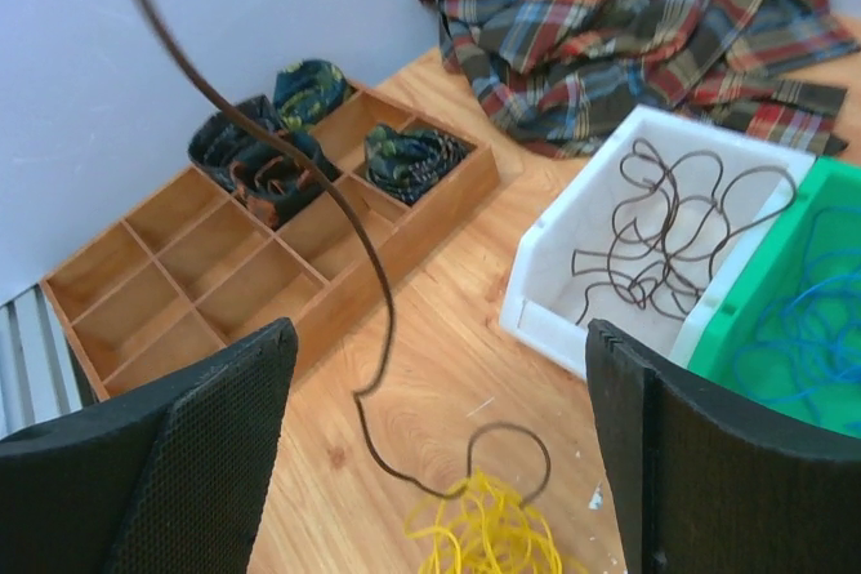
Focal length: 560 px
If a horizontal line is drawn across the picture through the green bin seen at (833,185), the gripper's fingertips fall below it.
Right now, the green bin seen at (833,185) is 11 inches from the gripper tips.
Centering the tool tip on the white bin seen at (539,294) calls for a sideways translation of 2 inches to the right.
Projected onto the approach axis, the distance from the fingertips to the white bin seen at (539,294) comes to 6 inches.
